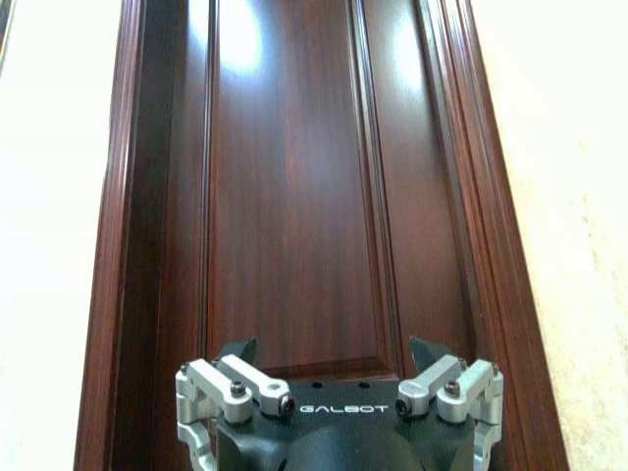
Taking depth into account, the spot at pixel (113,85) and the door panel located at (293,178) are 52.0 centimetres apart.
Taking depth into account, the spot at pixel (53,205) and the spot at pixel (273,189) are 62.9 centimetres apart.
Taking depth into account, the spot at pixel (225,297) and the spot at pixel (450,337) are 47.1 centimetres apart.
